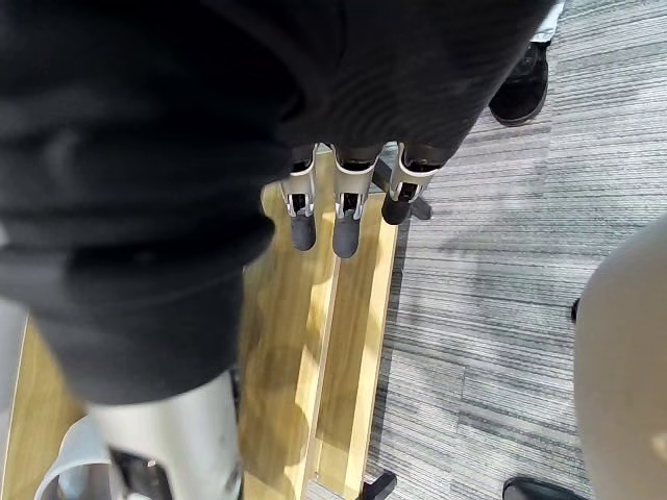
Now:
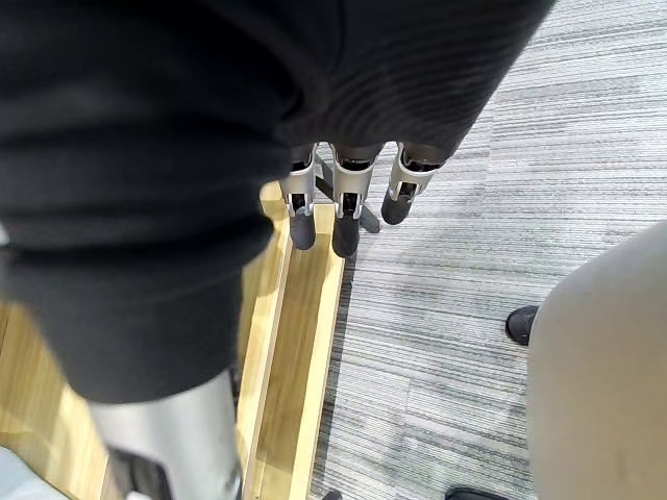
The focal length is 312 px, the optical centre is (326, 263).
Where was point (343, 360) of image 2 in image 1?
[395, 348]
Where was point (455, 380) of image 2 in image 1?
[515, 369]
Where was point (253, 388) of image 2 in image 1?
[311, 370]
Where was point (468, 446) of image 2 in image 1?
[529, 436]
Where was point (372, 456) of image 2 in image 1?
[427, 442]
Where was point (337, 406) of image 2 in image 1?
[390, 392]
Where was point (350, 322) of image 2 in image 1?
[401, 310]
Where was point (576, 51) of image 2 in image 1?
[648, 10]
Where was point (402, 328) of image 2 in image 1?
[456, 316]
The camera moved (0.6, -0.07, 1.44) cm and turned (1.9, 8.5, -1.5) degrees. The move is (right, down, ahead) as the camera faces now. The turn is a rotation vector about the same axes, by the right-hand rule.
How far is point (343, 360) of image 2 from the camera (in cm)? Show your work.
Match in image 1: (395, 348)
Lens distortion: small
Corrected for the turn = (395, 348) rotated by (-1.9, -8.5, 1.5) degrees = (346, 358)
Shift in x = 346 - 343 = 3 px, too small to triangulate
Depth by eye ≈ 61.2 cm
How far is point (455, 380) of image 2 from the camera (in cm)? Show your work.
Match in image 1: (515, 369)
Lens distortion: small
Corrected for the turn = (515, 369) rotated by (-1.9, -8.5, 1.5) degrees = (456, 377)
Shift in y = 377 - 380 = -3 px, too small to triangulate
Depth by eye ≈ 51.8 cm
